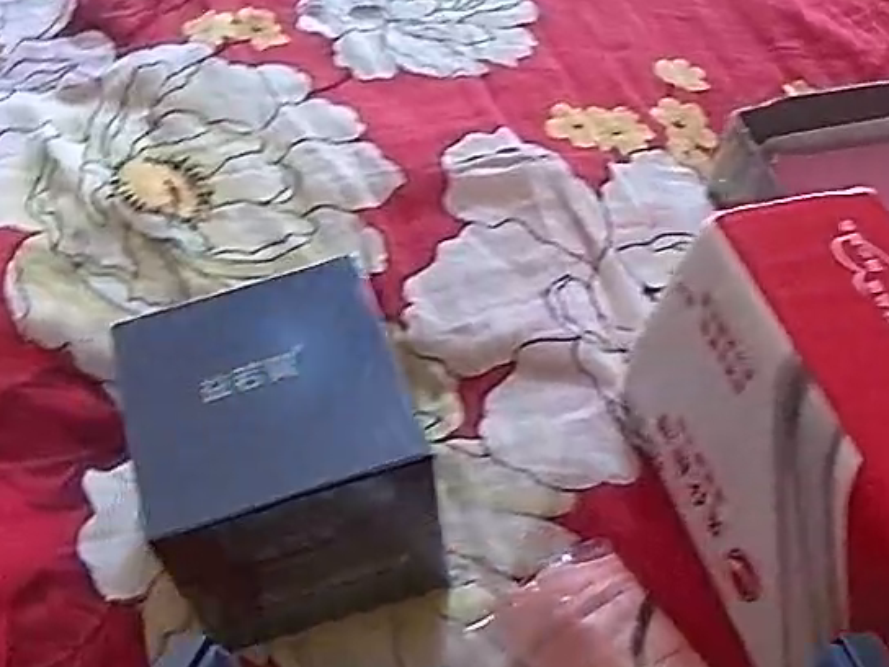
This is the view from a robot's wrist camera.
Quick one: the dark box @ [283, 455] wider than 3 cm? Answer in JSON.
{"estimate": true}
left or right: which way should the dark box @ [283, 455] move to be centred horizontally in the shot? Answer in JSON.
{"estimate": "right"}
